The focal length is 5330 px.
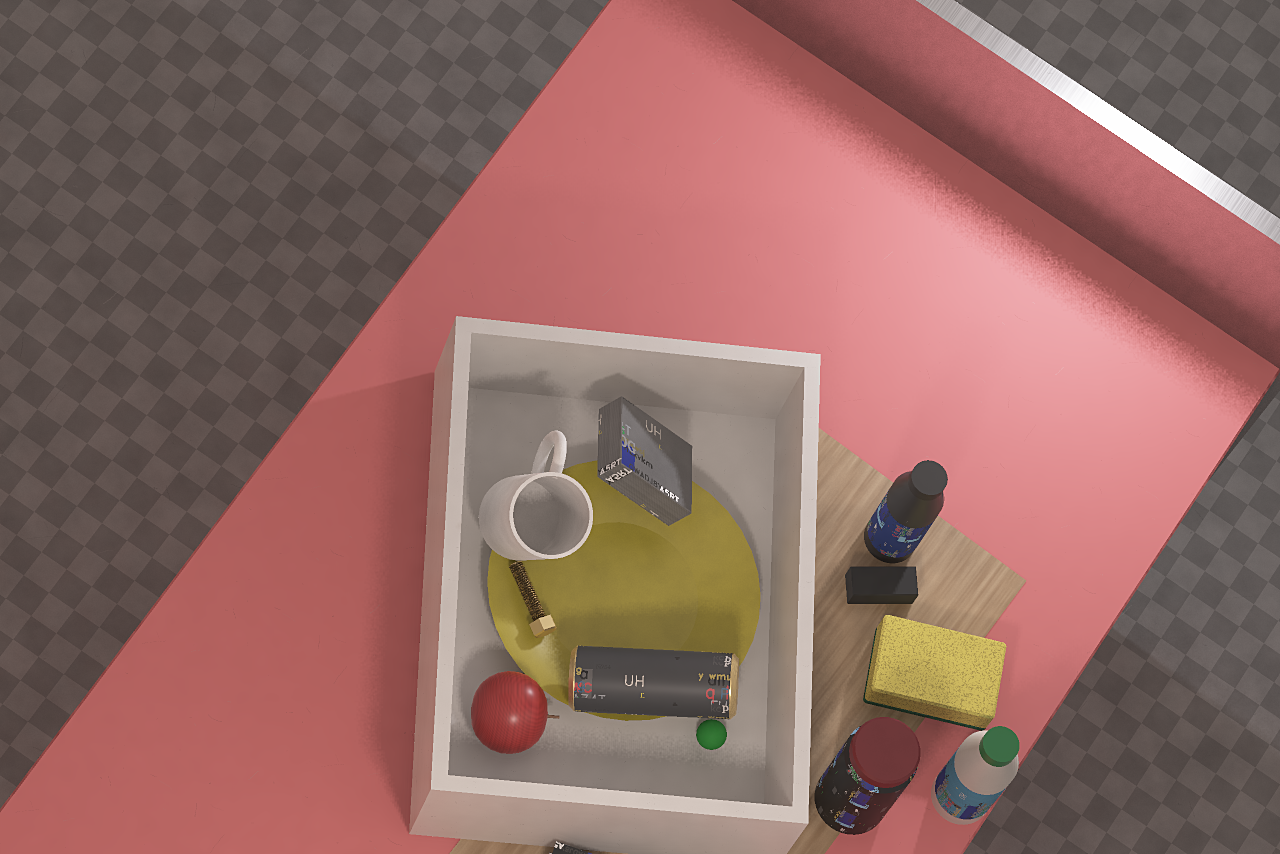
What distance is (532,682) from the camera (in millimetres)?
4254

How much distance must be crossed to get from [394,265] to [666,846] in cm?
106.7

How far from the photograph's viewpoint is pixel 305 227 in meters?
5.165

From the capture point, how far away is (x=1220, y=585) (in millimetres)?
5203

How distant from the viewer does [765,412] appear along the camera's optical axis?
4.423 m

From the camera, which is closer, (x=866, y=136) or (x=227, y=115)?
(x=866, y=136)

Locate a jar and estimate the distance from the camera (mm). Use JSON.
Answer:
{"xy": [867, 775], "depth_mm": 4192}

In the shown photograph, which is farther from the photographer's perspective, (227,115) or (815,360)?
(227,115)

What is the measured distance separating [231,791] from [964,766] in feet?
1.917

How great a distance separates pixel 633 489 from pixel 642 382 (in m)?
0.111

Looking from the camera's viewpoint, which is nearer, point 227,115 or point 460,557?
point 460,557

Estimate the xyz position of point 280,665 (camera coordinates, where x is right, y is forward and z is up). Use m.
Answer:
(-0.289, 4.284, -0.192)

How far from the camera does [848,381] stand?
14.650 feet

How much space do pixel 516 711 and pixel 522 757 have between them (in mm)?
68

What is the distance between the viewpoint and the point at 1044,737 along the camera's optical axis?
511.2 cm

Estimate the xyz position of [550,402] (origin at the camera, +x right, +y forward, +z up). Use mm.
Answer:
(-74, 4405, 20)

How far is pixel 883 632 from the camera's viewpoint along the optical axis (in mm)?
4350

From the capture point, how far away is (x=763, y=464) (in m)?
4.419

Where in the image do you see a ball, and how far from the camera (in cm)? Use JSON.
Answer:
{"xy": [711, 734], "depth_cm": 429.9}
